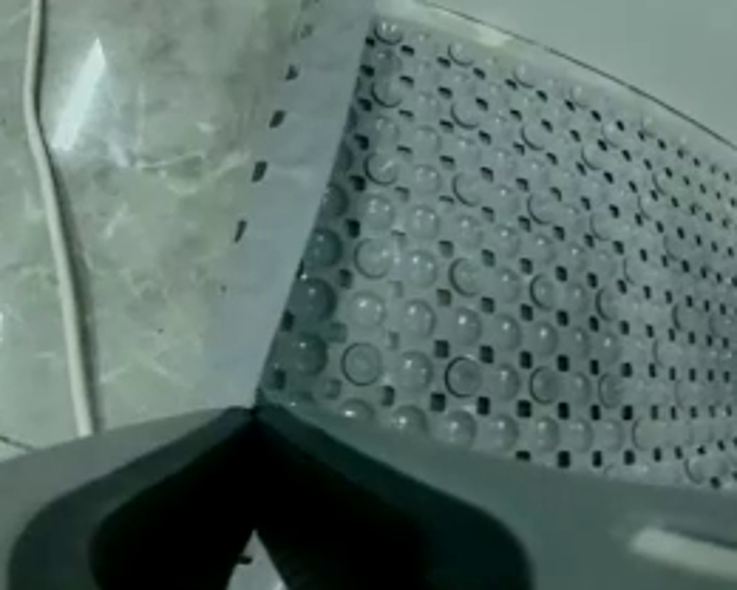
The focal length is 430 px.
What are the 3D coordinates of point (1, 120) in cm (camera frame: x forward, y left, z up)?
(16.8, 20.2, 9.2)

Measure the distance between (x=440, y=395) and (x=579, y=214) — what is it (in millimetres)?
160

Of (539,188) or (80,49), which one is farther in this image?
(539,188)

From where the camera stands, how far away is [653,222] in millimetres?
320

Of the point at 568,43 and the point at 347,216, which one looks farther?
the point at 568,43

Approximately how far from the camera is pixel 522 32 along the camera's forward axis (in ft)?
1.01

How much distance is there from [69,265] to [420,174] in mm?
200

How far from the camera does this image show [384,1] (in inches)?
10.83

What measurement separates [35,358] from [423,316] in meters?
0.20

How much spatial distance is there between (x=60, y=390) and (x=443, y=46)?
0.32 m

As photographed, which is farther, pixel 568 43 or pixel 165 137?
pixel 568 43

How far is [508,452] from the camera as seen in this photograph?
0.780ft

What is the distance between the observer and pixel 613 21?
28.9cm

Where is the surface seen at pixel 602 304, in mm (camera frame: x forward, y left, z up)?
(282, -154, -10)

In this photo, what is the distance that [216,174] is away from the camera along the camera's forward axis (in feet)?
0.69

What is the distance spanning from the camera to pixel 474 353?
0.792 feet

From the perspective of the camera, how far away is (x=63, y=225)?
17.7 cm

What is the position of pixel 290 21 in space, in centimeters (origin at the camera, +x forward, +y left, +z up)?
(24.3, 4.4, 18.0)

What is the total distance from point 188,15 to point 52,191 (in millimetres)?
147

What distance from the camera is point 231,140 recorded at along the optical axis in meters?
0.21

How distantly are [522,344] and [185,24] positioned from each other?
28.4 centimetres
